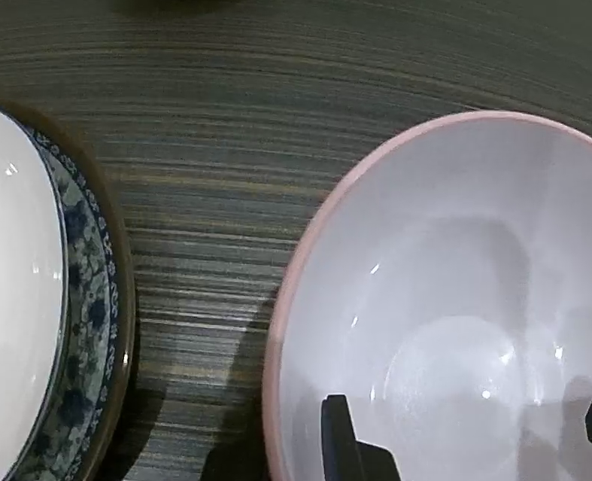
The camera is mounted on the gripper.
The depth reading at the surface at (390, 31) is 22.3 centimeters.
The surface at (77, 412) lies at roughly 11.5 centimeters from the camera.
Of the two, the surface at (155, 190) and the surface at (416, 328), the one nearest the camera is the surface at (416, 328).
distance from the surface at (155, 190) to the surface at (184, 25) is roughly 9.4 centimeters
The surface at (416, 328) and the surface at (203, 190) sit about 9.5 centimeters from each other.
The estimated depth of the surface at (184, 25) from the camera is 21.0 centimeters.
